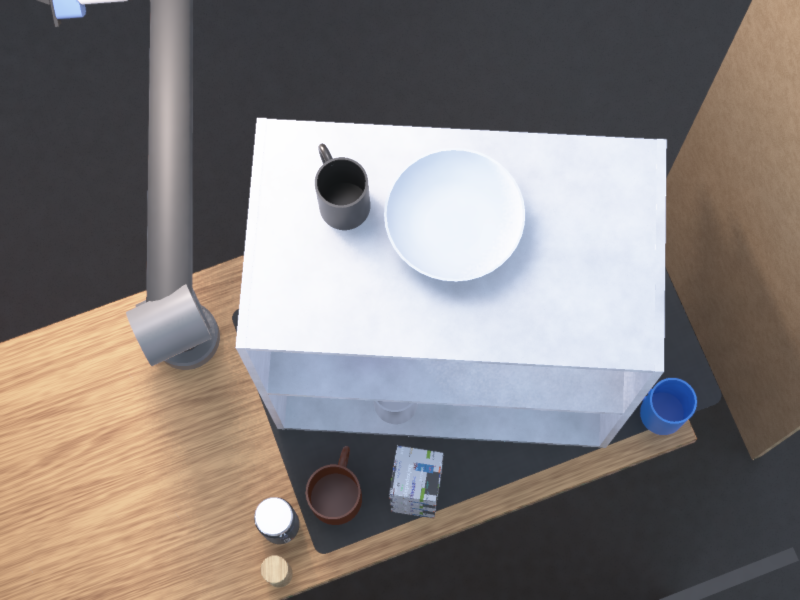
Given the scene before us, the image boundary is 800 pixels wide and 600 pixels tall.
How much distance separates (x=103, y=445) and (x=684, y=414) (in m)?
0.932

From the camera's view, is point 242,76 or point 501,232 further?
point 242,76

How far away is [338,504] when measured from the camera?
88.36 inches

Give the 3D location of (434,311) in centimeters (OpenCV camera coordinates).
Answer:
(4.3, 1.4, 176.1)

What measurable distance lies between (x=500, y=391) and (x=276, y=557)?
0.439 metres

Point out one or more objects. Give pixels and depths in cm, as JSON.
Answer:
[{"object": "mug", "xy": [341, 190], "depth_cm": 180.1}, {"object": "jar", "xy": [276, 520], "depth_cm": 212.9}]

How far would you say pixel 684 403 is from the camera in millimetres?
2261

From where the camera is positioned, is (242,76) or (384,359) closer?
(384,359)

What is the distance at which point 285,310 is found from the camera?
1.764 meters

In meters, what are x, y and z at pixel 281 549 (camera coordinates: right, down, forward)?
(-0.186, 0.392, 2.231)

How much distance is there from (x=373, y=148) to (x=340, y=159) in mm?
105

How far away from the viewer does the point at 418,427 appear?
2.268 m

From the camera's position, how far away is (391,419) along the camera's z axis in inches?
87.93

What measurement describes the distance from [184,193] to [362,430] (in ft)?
1.690

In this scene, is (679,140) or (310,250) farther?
(679,140)

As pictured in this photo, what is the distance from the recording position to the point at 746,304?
2.696m

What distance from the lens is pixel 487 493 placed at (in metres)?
2.251

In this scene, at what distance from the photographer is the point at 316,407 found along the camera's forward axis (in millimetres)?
2279
